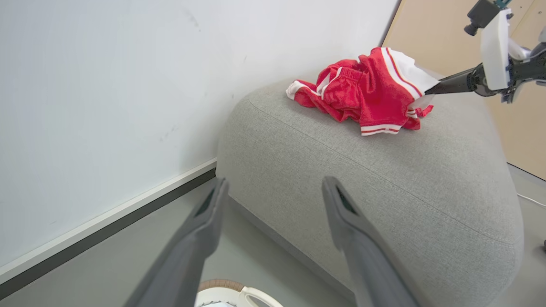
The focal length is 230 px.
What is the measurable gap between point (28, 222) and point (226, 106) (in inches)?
17.96

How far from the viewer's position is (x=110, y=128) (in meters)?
0.40

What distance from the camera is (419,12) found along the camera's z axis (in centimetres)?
113.7

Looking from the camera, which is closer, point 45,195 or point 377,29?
point 45,195

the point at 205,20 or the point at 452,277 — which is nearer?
the point at 452,277

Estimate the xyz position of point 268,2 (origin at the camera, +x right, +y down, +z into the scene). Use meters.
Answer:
(-0.010, -0.357, 0.561)

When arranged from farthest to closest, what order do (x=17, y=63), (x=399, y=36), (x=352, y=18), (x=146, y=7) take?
(x=399, y=36) > (x=352, y=18) > (x=146, y=7) > (x=17, y=63)

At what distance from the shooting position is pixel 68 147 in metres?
0.36

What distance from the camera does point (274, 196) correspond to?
0.44 metres

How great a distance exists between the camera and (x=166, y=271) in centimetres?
6.2

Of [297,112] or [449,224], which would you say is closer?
[449,224]

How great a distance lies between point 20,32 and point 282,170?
0.39 metres

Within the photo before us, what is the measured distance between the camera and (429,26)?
3.729ft

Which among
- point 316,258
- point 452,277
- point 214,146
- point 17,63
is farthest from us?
point 214,146

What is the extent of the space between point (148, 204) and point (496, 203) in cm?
66.4

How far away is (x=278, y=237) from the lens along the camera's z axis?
49.2 cm

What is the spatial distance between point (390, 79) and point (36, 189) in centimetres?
58.0

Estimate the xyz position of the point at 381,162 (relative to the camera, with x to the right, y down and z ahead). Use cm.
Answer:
(16.9, 1.4, 36.3)

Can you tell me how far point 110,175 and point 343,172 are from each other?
433 millimetres

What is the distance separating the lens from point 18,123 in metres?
0.29

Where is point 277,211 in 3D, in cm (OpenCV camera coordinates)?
(0.9, 11.5, 45.2)

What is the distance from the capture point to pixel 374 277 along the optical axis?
0.202 ft

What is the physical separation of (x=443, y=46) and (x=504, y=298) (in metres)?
1.09
